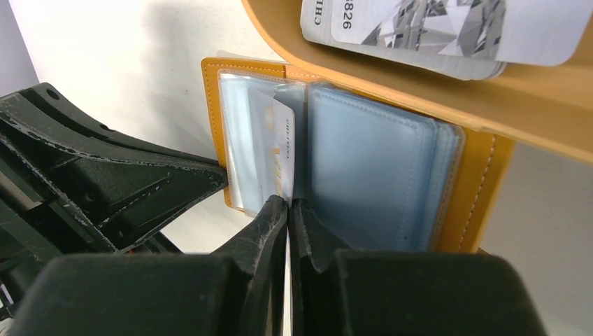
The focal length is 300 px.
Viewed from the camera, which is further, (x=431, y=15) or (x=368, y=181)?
(x=368, y=181)

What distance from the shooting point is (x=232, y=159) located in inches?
7.08

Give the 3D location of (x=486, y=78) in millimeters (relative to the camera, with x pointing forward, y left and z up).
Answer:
(65, -42, 19)

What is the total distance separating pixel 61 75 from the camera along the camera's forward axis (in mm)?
403

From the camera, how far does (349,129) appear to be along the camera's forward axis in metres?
0.114

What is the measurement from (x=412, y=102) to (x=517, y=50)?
22mm

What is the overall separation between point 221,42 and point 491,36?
141 mm

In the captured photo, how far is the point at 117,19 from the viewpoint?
0.242m

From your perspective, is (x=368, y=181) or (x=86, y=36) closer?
(x=368, y=181)

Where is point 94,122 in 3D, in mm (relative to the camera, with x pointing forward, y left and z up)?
(185, 123, 28)

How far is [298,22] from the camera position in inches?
3.76

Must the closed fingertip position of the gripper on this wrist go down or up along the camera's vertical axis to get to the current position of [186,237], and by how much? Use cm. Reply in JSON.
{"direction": "down", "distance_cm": 5.5}

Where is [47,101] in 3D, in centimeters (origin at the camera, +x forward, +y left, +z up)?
(16.6, 13.7, 3.6)

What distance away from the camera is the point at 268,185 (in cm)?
16.3

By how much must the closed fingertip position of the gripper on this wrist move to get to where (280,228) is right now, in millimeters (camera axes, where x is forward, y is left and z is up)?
(-46, 2, -3)

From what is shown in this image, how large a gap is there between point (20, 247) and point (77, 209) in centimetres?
3.9

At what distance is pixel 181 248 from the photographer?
13.17 inches

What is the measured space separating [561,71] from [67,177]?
215mm

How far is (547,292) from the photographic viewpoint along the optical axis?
105 millimetres

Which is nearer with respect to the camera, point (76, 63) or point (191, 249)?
point (191, 249)

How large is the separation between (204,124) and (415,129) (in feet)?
0.505

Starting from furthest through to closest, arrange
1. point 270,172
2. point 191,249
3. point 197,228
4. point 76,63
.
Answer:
point 76,63 → point 191,249 → point 197,228 → point 270,172

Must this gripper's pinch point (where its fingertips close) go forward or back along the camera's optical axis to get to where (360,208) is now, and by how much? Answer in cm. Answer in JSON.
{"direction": "back", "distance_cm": 2.5}

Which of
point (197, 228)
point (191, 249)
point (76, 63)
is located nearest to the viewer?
point (197, 228)

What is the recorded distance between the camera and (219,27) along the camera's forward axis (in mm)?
166

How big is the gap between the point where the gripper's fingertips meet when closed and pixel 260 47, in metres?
0.080

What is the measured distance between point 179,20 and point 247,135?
92 millimetres
